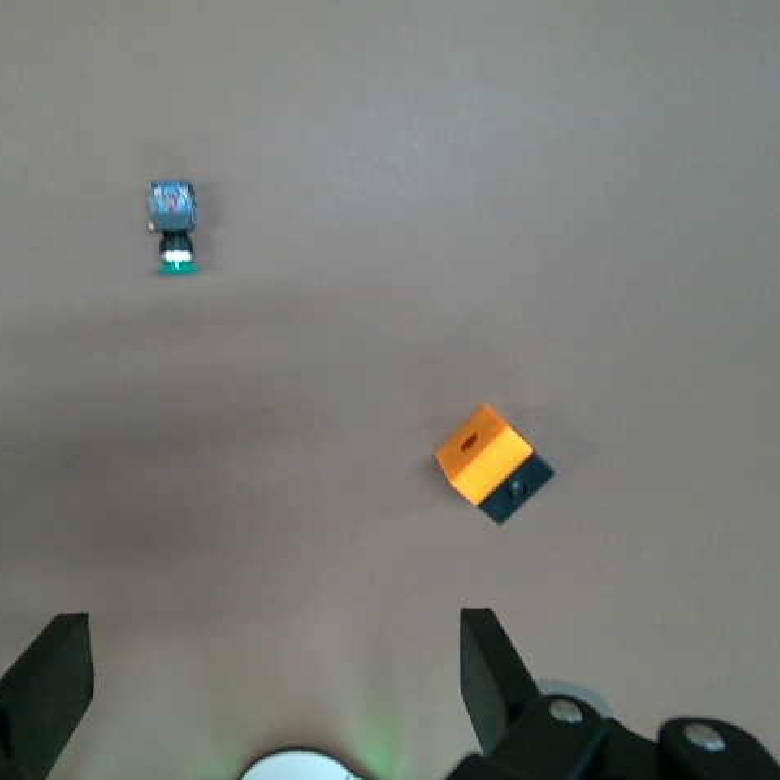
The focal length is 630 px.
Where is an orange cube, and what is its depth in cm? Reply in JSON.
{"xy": [491, 463], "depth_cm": 55.3}
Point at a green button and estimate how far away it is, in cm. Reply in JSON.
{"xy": [174, 226], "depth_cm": 54.2}
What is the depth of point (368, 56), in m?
0.532
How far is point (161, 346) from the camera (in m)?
0.597
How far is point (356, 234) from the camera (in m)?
0.572
